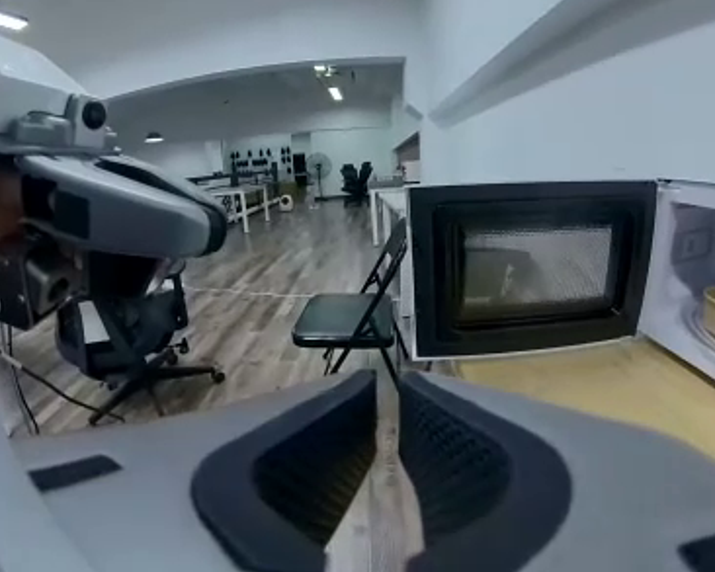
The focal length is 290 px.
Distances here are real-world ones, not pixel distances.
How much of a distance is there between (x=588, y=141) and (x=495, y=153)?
2.690ft

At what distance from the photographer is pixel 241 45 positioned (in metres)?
2.58

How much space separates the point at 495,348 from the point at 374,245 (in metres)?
3.45

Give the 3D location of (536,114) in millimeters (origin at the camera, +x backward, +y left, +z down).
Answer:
(-995, -774, -722)

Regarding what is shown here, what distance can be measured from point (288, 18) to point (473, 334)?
145.78 inches

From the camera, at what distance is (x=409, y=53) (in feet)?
8.11

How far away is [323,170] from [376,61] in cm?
238.9

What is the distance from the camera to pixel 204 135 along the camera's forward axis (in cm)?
448.2

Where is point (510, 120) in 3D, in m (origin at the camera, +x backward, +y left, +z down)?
(-1.226, -0.783, -0.829)

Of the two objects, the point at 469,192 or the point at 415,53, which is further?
the point at 415,53

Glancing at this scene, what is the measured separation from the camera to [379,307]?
120.4 cm

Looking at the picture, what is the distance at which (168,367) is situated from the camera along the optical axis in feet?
4.82

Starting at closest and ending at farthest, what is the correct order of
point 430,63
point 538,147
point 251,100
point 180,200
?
point 180,200
point 538,147
point 430,63
point 251,100

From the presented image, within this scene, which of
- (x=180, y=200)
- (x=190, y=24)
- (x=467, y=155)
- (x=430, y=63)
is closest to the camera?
(x=180, y=200)

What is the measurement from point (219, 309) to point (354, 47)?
2.93 metres

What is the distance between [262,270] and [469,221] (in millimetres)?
3109

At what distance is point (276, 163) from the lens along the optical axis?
15.878 feet

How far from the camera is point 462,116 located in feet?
6.42

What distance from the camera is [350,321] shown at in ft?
3.90

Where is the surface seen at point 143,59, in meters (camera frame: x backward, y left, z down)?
(-2.666, 2.858, -2.726)

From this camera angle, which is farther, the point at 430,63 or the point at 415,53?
the point at 415,53

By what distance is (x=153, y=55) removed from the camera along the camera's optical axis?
2.65m

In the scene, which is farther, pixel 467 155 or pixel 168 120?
pixel 168 120
